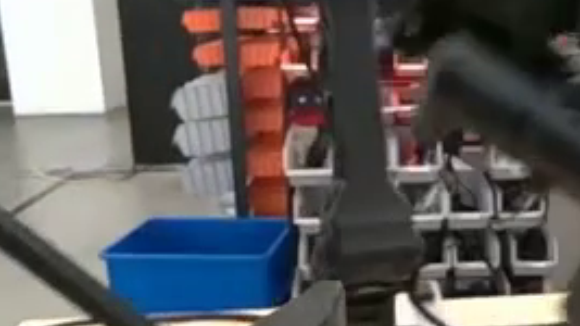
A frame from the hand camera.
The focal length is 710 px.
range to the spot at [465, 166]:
2.21 m
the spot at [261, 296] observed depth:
2.18 m
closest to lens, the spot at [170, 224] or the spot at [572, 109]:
The spot at [572, 109]
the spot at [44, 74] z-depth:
5.54 m
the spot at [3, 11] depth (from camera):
5.49 m
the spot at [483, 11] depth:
0.27 m
